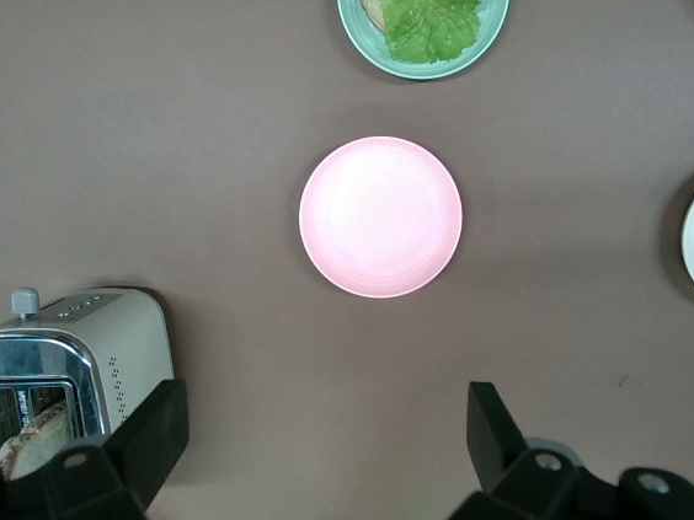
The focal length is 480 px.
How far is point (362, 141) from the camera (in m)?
0.580
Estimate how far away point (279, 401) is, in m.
0.650
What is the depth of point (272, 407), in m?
0.652
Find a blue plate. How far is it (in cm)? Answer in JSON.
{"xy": [368, 39], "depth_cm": 56.6}
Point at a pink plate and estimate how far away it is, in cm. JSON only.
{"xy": [382, 209], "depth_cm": 60.6}
